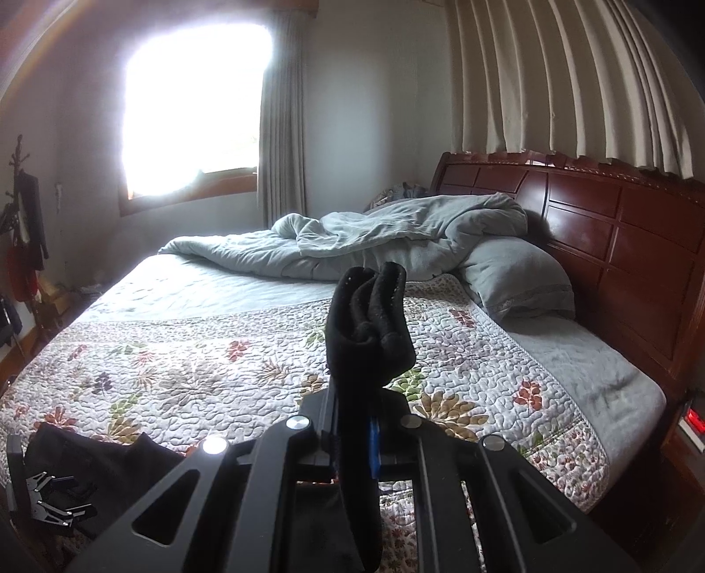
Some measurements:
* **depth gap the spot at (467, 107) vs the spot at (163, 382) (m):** 0.651
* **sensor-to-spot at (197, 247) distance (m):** 1.316
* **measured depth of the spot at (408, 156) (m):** 2.077
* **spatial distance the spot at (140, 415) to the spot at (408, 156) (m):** 2.423
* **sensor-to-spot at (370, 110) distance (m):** 1.856
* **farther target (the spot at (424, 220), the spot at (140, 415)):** spot at (424, 220)
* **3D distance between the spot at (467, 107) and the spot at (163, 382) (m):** 1.772
